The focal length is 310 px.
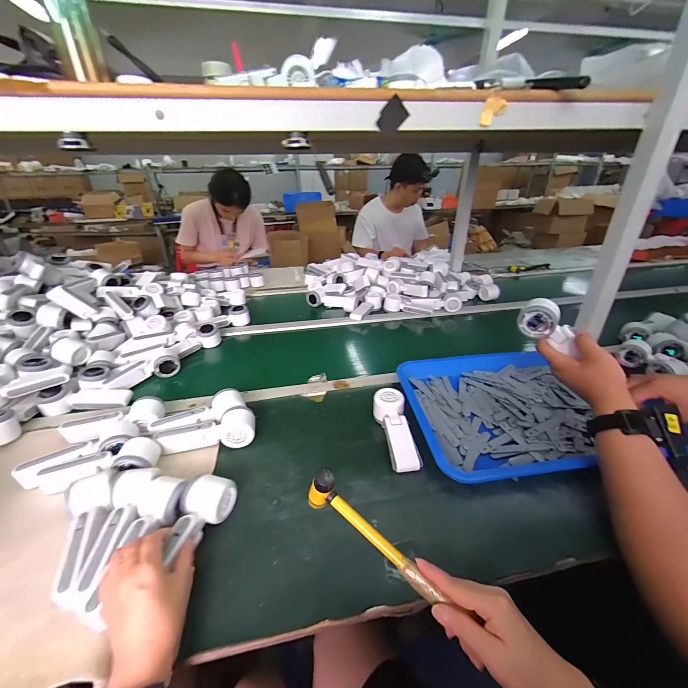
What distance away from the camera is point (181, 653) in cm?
33.7

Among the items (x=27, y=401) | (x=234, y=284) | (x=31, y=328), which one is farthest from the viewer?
(x=234, y=284)

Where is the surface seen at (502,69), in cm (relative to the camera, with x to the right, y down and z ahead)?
(45.0, -78.0, 89.2)

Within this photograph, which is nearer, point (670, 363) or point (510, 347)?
point (670, 363)

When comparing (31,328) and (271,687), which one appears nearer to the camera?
(271,687)

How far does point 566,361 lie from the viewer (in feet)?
1.650

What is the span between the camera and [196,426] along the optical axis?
55.8cm

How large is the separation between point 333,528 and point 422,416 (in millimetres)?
253

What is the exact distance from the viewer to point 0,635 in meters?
0.351

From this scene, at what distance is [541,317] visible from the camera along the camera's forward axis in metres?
0.520

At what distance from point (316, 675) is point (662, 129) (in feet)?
3.612

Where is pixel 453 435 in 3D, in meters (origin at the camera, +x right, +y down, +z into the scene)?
(0.201, 0.167, 0.573)

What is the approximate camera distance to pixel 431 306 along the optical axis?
3.563 ft

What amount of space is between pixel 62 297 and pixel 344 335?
78.3cm

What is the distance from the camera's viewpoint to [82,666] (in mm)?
326

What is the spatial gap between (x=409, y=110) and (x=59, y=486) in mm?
831

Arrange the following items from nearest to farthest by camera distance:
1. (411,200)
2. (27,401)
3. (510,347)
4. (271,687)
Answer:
(271,687)
(27,401)
(510,347)
(411,200)

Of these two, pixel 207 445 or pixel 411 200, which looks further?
pixel 411 200

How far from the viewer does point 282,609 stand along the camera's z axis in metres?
0.373

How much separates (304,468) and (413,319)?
0.712 m

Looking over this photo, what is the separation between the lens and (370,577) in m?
0.395

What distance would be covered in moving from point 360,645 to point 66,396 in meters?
0.730

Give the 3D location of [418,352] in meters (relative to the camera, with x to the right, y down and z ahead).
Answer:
(0.282, 0.034, 1.194)
